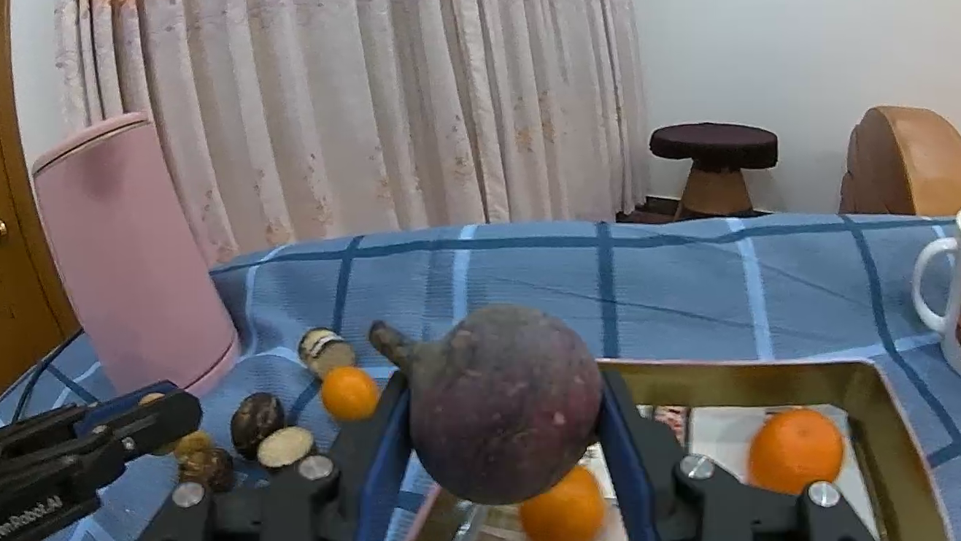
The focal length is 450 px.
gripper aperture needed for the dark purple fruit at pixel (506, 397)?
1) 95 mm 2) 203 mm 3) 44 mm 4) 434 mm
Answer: 3
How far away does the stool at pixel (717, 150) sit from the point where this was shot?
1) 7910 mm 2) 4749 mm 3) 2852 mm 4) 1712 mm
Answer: 4
